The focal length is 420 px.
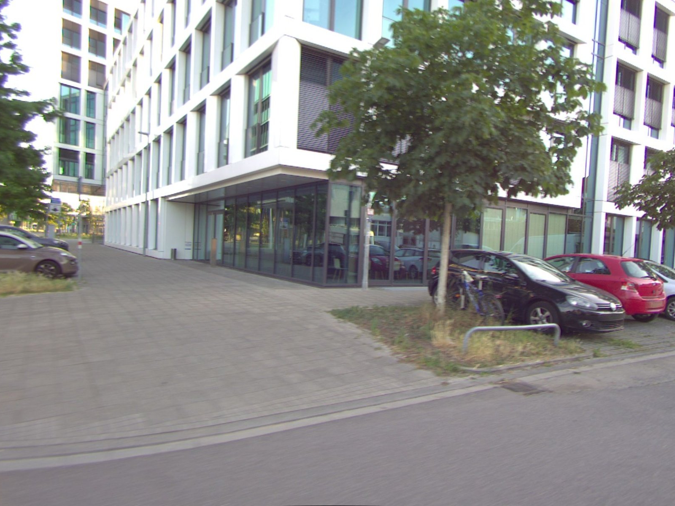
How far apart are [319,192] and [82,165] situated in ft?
111

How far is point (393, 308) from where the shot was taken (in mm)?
8929

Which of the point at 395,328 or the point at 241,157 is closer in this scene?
the point at 395,328

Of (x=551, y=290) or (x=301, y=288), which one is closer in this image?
(x=551, y=290)

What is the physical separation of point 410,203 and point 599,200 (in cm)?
1613

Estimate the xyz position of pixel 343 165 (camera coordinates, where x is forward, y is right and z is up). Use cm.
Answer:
(716, 10, 144)

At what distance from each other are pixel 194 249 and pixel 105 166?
2565cm

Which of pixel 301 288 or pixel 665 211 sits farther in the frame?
pixel 665 211

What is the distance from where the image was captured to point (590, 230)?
769 inches

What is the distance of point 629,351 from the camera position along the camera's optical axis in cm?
670

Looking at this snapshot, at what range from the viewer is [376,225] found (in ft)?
140

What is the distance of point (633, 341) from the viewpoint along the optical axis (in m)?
7.32

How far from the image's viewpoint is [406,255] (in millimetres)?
19730

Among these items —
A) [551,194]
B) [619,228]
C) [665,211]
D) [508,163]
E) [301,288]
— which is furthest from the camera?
[619,228]

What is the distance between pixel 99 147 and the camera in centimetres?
4909

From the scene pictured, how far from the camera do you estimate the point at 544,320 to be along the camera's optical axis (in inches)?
302

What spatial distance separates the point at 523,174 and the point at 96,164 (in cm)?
5389

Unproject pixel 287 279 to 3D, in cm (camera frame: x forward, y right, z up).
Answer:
(1340, -164, -83)

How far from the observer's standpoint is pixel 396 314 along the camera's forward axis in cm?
807

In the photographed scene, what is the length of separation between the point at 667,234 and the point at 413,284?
19.2 m

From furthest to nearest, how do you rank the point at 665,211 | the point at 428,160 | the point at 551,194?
the point at 665,211
the point at 551,194
the point at 428,160

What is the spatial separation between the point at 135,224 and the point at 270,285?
2201 cm

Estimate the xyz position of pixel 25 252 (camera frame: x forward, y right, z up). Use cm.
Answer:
(1209, -911, 1)
